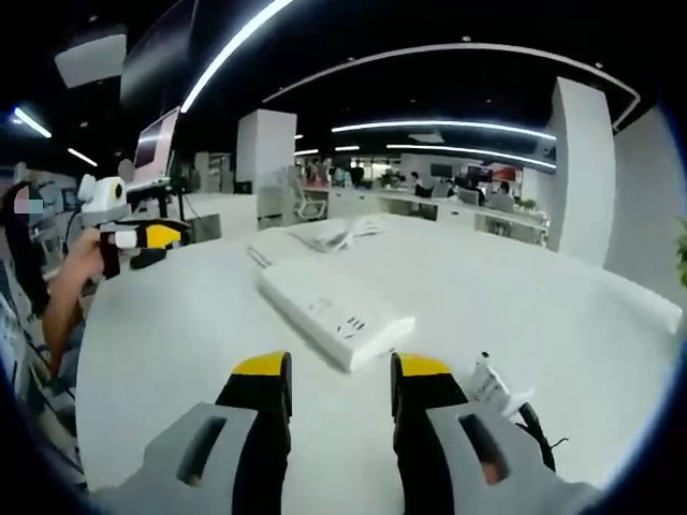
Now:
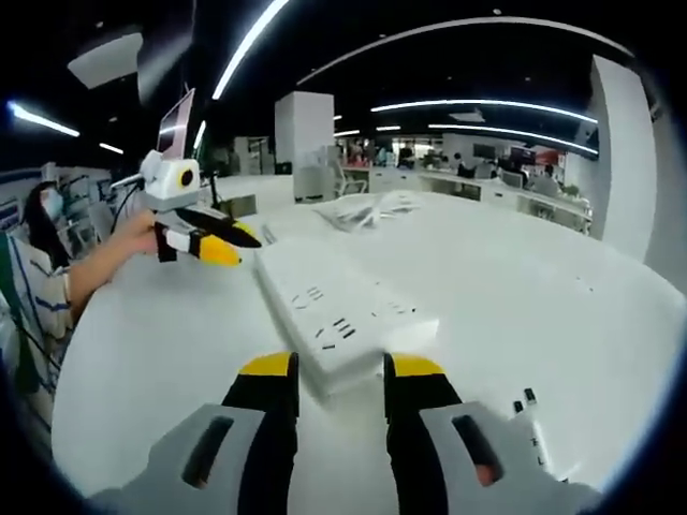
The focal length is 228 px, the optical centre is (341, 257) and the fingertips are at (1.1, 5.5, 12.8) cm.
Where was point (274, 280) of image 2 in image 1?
[285, 294]
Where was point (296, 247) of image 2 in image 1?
[296, 270]
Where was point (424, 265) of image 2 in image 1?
[396, 280]
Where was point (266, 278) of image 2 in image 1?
[275, 293]
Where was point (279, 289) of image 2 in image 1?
[293, 301]
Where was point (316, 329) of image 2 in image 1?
[336, 326]
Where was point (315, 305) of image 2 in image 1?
[328, 310]
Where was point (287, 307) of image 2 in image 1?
[306, 314]
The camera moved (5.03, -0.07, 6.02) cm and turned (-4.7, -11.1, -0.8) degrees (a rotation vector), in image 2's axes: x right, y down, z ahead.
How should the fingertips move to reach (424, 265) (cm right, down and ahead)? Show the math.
In image 1: (396, 280)
Lens distortion: too large to triangulate
Depth ~ 28.4 cm
Right of the camera ~ 10.8 cm
Down from the camera ~ 1.1 cm
From the fingertips = (right, down, depth) - fingertips = (10.8, 1.1, 28.4) - (1.1, 5.5, 12.8) = (9.7, -4.4, 15.6) cm
Between the fingers? no
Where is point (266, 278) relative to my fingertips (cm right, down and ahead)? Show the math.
In image 1: (275, 293)
Lens distortion: small
With the camera's turn undone = (275, 293) rotated by (4.7, 11.1, 0.8) degrees = (321, 272)
Disparity in x = 321 - 266 = 55 px
Pixels from centre = 321 - 341 = -20 px
Depth = (focal length * move right - pixels from centre * move ahead) / disparity = (228 * 5.03 - (-20) * 6.02) / 55 = (1146.84 - (-120.4)) / 55 = 1267.24 / 55 = 23.0 cm
Right of the camera ~ -7.9 cm
Down from the camera ~ 2.2 cm
From the fingertips = (right, down, depth) - fingertips = (-7.9, 2.2, 23.0) - (1.1, 5.5, 12.8) = (-9.0, -3.3, 10.2) cm
Between the fingers? no
